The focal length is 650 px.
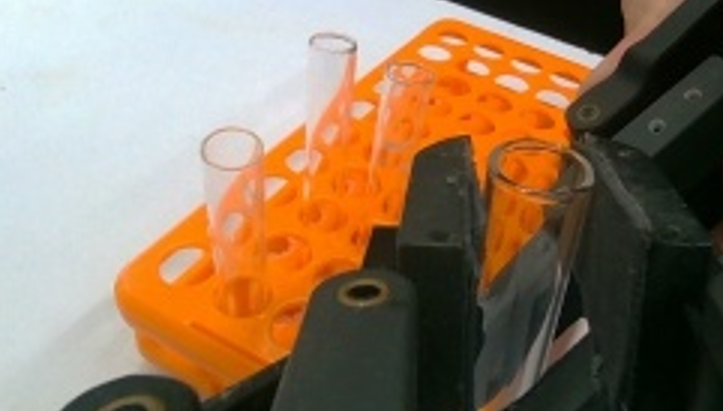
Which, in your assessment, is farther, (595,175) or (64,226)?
(64,226)

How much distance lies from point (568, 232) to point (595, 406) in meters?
0.036

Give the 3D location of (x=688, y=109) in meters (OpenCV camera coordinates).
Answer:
(0.067, -0.020, 0.125)

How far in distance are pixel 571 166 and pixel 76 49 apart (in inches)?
15.04

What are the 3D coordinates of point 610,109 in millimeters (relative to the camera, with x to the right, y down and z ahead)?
(54, -21, 134)

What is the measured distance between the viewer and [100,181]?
0.325 m

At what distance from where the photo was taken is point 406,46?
343 millimetres

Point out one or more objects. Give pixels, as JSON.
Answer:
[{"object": "clear glass test tube", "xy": [523, 274]}]

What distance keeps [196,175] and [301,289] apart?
0.134m

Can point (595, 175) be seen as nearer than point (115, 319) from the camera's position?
Yes

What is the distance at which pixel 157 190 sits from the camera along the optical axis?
1.057ft

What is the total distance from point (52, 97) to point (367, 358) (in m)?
0.354

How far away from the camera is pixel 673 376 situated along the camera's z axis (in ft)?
0.247

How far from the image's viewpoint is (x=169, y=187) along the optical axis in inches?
12.79

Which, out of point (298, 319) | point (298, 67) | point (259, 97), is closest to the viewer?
point (298, 319)

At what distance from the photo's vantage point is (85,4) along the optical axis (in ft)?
1.457

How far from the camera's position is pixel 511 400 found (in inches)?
4.27

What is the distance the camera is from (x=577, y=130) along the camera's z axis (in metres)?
0.136
